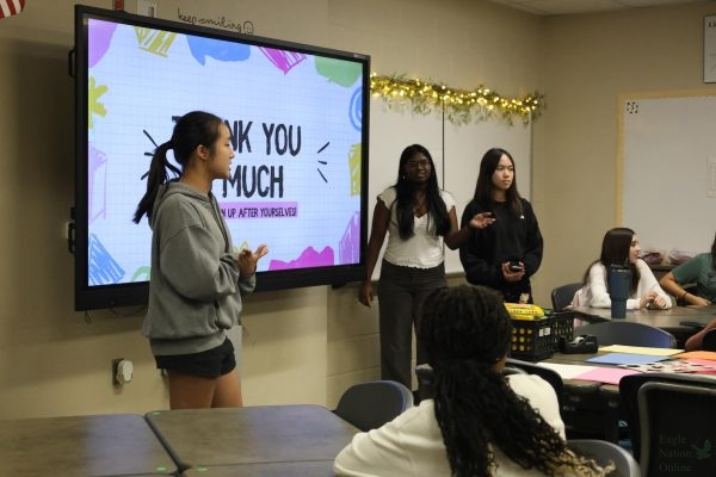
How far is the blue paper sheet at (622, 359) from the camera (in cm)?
360.9
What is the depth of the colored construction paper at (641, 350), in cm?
384.0
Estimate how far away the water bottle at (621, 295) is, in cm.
482.0
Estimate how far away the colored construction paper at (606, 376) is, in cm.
329.3
